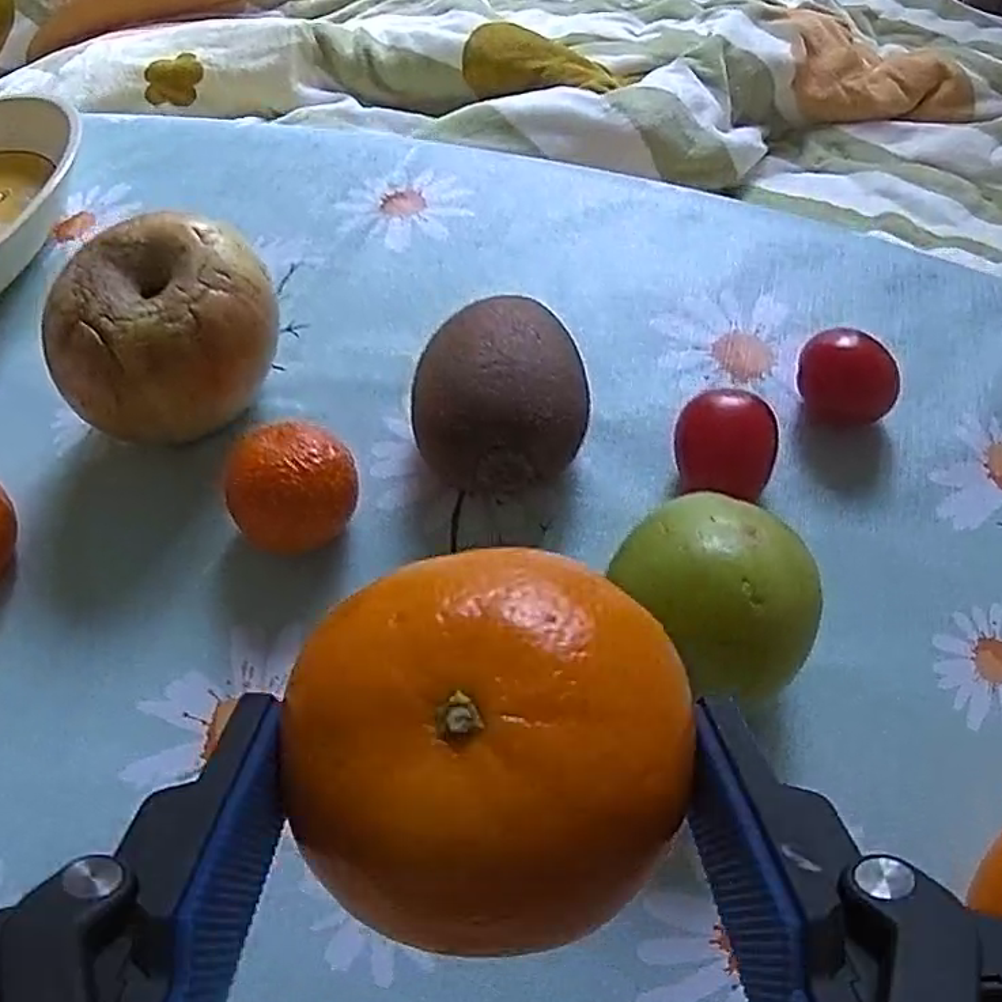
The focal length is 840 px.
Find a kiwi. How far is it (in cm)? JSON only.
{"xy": [499, 397], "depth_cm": 21.6}
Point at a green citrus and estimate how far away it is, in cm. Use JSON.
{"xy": [715, 592], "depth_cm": 17.0}
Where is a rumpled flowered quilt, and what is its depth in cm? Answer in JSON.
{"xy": [479, 23], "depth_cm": 69.5}
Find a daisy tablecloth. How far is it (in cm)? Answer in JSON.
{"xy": [952, 556], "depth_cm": 21.9}
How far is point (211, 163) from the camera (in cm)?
35.0
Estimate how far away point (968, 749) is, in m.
0.186
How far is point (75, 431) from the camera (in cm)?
26.1
